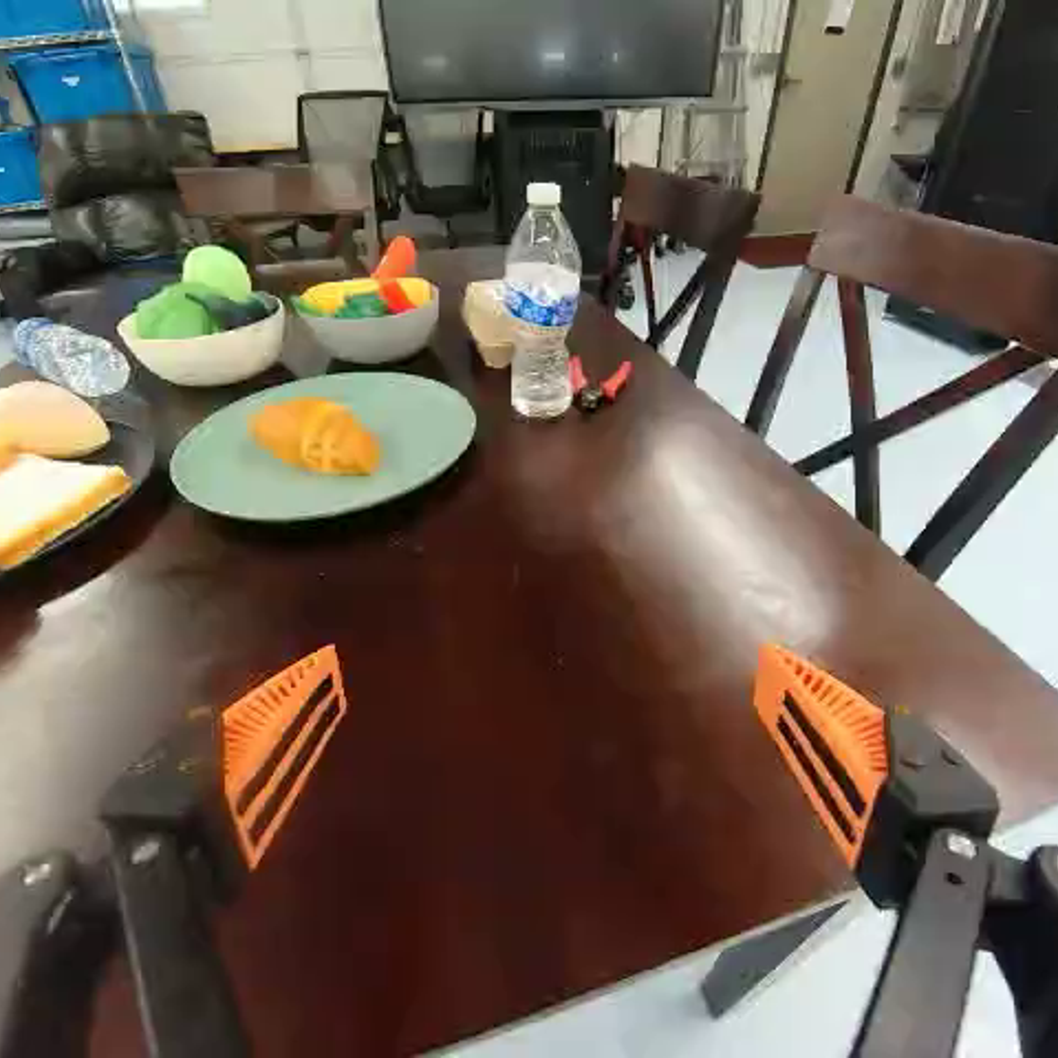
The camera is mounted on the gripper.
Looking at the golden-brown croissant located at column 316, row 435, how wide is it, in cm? 6 cm
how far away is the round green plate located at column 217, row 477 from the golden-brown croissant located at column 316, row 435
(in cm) 9 cm
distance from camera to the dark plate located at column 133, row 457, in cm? 46 cm
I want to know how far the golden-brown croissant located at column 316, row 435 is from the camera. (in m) 0.43 m
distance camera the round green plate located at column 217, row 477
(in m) 0.43 m
